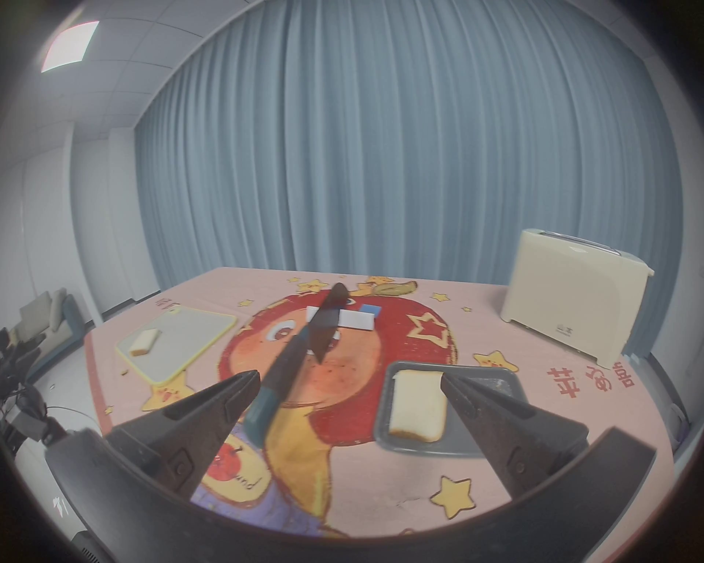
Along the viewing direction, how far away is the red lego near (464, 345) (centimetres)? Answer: I can't find the red lego in this picture.
